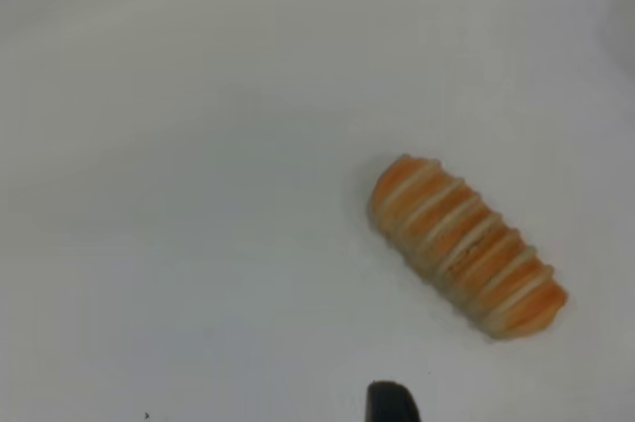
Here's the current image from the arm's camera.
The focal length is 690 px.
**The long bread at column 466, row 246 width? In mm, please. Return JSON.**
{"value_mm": 65}

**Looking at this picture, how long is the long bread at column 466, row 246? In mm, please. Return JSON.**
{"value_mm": 148}

